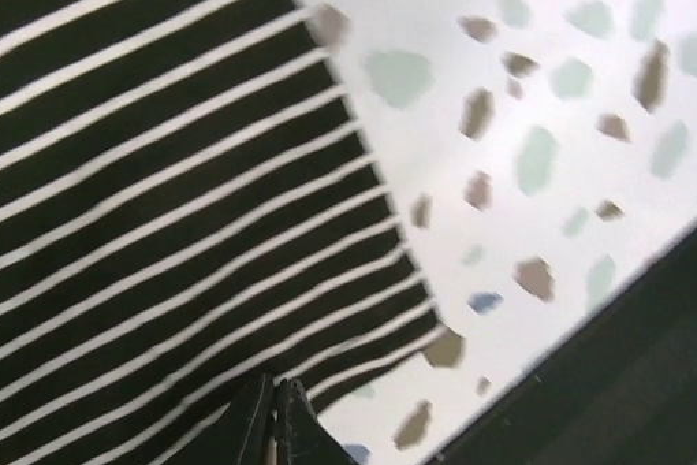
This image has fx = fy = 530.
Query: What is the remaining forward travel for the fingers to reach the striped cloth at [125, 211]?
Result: The approach-axis offset between the TCP and the striped cloth at [125, 211] is 0.024 meters.
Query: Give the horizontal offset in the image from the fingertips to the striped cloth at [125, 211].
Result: For the fingers to line up with the striped cloth at [125, 211], the hand should shift 0.036 meters to the left.
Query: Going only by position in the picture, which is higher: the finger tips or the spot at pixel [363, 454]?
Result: The finger tips are higher in the picture.
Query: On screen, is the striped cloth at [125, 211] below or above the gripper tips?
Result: In the photo, the striped cloth at [125, 211] is above the gripper tips.
